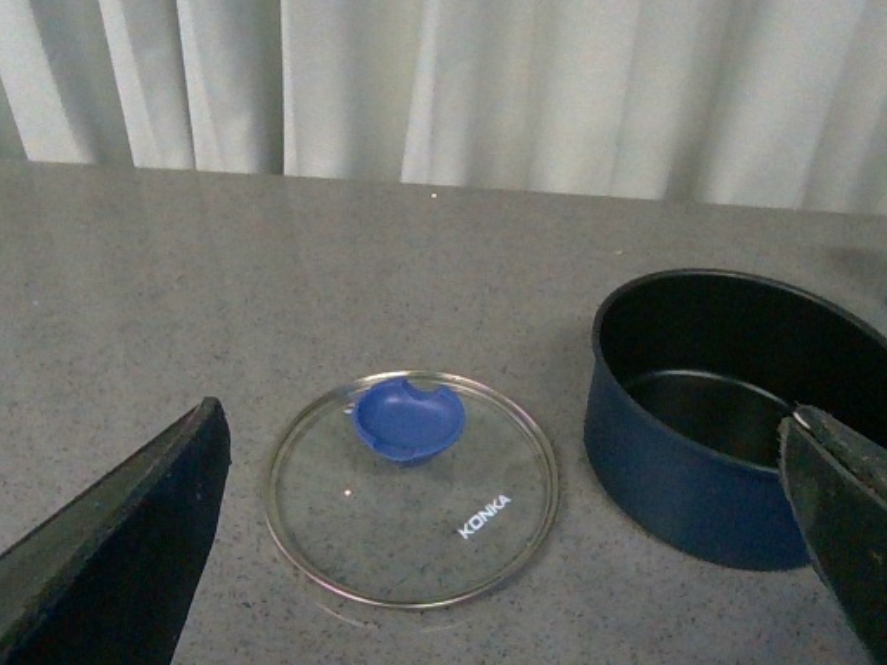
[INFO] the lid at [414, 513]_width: 0.165 m
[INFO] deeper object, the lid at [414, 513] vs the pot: the pot
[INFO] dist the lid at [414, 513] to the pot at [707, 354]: 0.232 m
